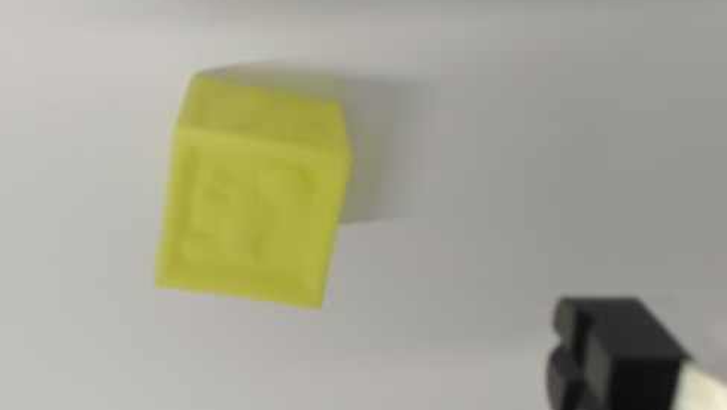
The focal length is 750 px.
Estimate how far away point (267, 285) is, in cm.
23.1
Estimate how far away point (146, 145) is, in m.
0.280
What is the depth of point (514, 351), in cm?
30.4
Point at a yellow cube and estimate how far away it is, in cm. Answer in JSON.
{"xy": [261, 154], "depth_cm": 22.2}
